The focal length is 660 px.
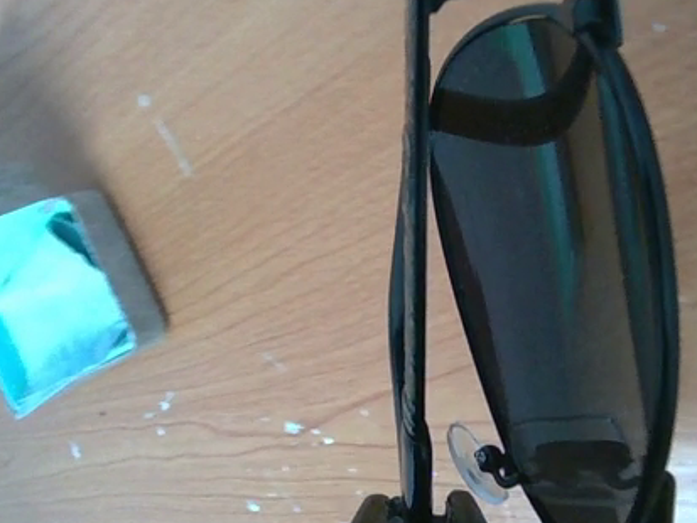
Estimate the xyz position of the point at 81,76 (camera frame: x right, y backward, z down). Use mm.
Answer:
(-98, -257, -68)

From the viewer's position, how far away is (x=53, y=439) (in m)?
0.388

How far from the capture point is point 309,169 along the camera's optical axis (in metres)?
0.194

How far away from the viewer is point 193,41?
8.29 inches

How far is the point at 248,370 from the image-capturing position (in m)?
0.242

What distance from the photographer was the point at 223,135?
0.214 metres

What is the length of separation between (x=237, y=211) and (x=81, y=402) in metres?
0.182

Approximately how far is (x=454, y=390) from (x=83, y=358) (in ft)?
0.603

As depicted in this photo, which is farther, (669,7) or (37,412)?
(37,412)

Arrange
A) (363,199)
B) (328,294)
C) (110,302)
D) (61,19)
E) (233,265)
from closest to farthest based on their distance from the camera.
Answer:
(363,199) → (328,294) → (233,265) → (61,19) → (110,302)

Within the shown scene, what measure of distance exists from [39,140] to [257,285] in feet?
0.438

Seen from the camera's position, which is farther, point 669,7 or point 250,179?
point 250,179

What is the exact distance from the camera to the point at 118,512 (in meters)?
0.359

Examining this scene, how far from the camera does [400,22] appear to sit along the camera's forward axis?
0.524 feet

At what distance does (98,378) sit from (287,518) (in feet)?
0.414

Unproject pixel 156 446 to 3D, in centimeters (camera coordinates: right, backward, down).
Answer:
(-8.8, -30.7, 8.5)

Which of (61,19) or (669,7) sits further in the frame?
(61,19)

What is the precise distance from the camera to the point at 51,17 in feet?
0.847

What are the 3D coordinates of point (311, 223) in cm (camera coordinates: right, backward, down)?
(-1.1, -19.9, -1.1)

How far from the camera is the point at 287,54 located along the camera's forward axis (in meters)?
0.187

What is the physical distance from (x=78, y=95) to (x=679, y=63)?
0.715 ft

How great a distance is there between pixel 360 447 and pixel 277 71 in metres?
0.119

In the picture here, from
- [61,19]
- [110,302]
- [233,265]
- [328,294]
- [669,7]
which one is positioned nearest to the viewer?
[669,7]
